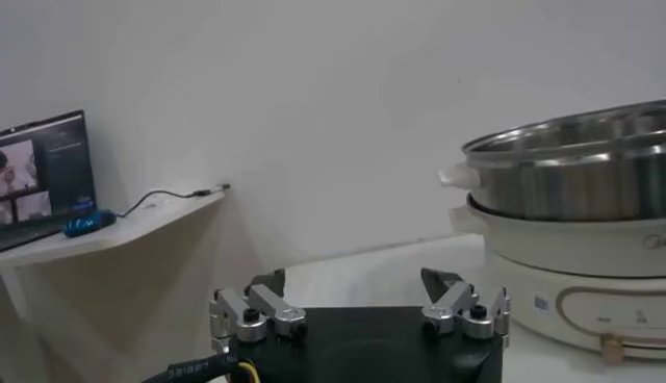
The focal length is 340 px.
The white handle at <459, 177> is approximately forty-two millimetres in width.
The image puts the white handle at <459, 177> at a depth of four hundred twenty-three millimetres.
